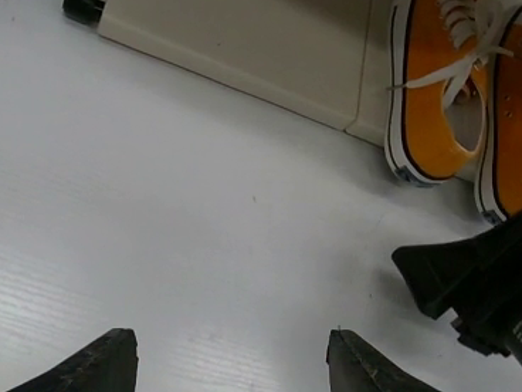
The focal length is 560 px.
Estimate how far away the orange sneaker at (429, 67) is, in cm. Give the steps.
Physical size ≈ 8.3 cm
Opposite edges: (392, 62), (486, 76)
Apparent size = √((486 − 392)² + (76 − 62)²) = 95 px
Depth = focal length × physical size ÷ apparent size = 560 × 8.3 ÷ 95 = 48.9 cm
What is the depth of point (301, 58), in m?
0.480
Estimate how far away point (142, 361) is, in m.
0.412
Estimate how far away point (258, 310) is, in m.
0.455
